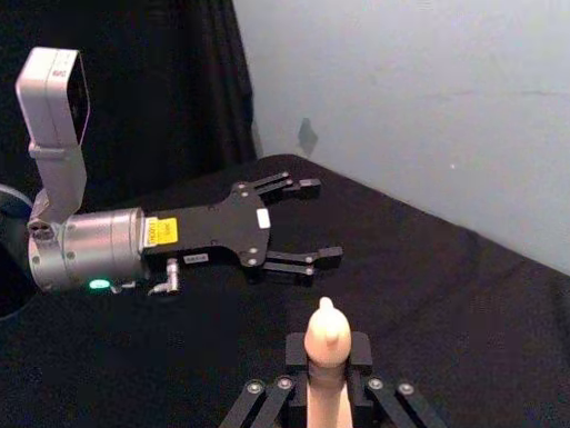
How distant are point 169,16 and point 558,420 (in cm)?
89.0

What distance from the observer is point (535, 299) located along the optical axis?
0.403 meters

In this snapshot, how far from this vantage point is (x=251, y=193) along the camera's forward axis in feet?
1.192

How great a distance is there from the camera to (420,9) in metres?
0.483

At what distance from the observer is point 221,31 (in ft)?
2.850

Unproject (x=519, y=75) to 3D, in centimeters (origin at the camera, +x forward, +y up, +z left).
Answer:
(40.9, 13.5, -22.7)

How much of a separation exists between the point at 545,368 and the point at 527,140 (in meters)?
0.219

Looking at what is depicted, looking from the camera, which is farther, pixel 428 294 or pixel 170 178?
pixel 170 178

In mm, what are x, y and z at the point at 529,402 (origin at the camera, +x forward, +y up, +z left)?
(314, -140, -180)

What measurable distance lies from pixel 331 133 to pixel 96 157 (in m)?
0.489

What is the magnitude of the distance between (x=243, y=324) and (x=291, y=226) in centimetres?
20.0

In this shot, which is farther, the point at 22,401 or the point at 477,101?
the point at 477,101

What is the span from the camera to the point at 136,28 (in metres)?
0.850

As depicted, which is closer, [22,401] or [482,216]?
[22,401]

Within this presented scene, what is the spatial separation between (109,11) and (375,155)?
1.867ft

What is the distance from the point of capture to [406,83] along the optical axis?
544mm

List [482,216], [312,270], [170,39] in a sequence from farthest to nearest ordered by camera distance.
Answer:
[170,39], [482,216], [312,270]

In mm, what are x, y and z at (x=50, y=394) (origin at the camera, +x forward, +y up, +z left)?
(390, -157, 203)

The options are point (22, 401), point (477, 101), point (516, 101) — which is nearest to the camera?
point (22, 401)

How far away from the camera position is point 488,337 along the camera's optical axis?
375mm

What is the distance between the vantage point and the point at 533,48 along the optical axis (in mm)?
387

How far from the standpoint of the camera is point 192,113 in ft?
3.144

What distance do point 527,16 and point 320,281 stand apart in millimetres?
330
